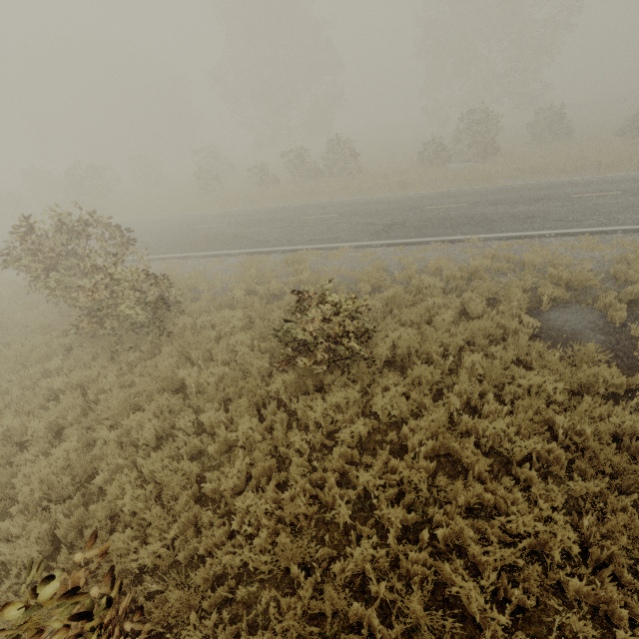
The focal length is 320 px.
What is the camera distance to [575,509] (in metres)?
4.24

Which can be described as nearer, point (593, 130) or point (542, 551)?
point (542, 551)

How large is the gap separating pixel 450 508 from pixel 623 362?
16.2ft

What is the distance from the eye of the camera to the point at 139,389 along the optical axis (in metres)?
6.65

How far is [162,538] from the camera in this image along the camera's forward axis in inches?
172

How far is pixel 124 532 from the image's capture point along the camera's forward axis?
4.57 m

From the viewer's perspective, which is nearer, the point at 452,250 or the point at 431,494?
the point at 431,494

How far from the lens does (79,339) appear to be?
886cm

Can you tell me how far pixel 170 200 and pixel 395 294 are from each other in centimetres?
2280

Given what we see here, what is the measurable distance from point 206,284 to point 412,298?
663 centimetres

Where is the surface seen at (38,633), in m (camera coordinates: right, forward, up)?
(-1.90, 2.16, -2.12)

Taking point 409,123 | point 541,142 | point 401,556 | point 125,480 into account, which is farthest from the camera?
point 409,123

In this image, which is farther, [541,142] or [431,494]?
[541,142]

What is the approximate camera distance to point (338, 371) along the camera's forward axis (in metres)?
6.38

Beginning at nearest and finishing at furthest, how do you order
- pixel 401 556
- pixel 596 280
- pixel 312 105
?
1. pixel 401 556
2. pixel 596 280
3. pixel 312 105

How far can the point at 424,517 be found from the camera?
14.2 feet

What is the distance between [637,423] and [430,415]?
283cm

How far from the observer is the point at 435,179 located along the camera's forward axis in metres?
21.0

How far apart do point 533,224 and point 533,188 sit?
5172 mm

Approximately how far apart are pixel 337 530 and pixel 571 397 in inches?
178

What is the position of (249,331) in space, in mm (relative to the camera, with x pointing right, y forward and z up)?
(-1755, 7965, -311)

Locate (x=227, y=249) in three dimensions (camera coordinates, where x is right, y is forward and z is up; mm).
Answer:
(-3966, 13719, 3022)
